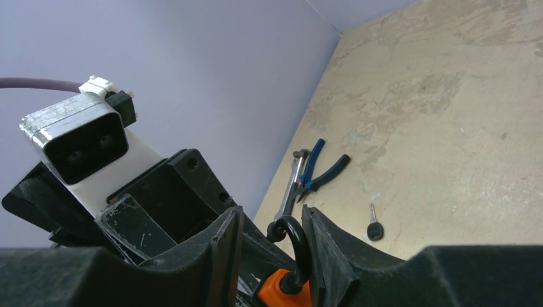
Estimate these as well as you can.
What's the camera's distance to pixel (58, 277)? [cm]
Close to 3.2 centimeters.

Determine whether pixel (269, 20) is positioned farther from the camera than pixel (205, 166).
yes

How far is pixel (175, 127) from me, looking through this camera? [cm]
About 63.7 centimeters.

Can you tell me which is farther away, pixel (181, 171) or pixel (211, 284)?
I think pixel (181, 171).

Tell me the distance from the viewpoint to pixel (32, 235). [cm]
Approximately 51.8 centimeters.

